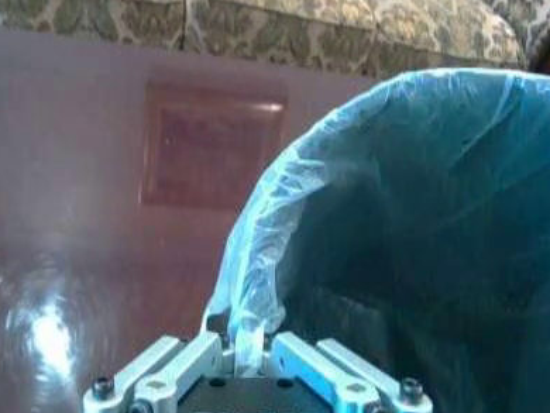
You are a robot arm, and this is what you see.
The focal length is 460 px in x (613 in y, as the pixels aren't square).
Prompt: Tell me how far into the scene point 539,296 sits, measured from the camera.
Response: About 28.5 cm.

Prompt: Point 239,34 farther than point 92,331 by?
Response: About 75.4 cm.

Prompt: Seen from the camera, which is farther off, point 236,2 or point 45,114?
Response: Point 236,2.

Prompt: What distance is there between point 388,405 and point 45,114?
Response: About 65.6 cm.

